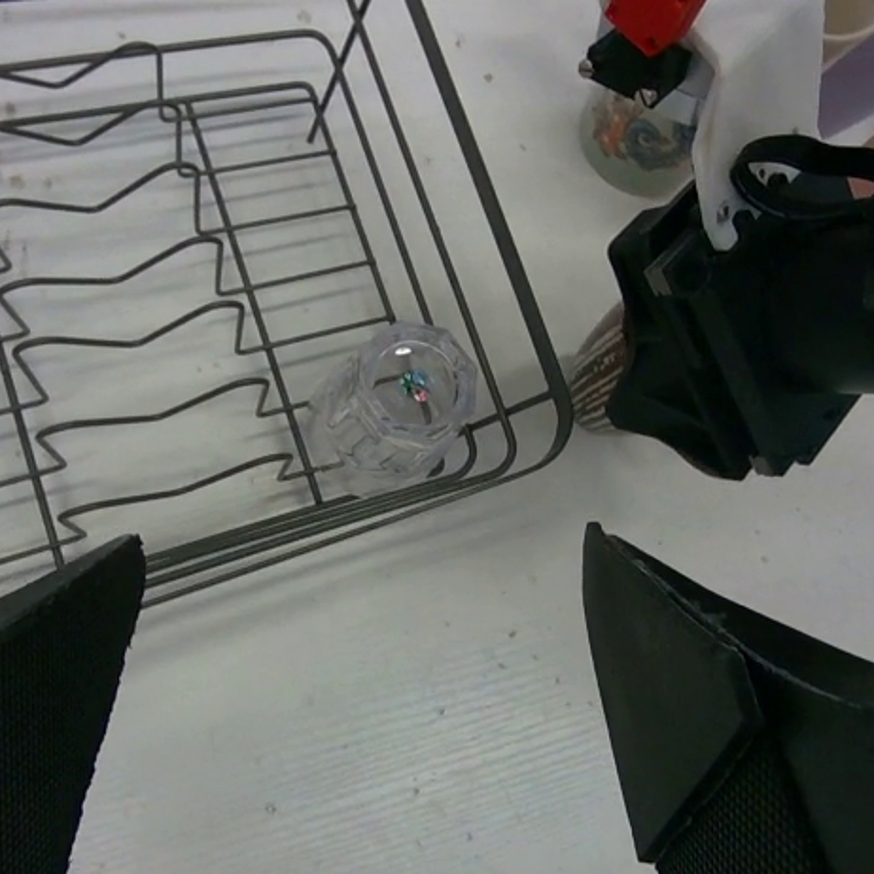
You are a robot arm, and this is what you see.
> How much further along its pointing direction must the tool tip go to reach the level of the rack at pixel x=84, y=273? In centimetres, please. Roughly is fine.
22 cm.
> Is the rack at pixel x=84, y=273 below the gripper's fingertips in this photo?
No.
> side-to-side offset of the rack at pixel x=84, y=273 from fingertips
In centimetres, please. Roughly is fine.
Around 14 cm to the left.
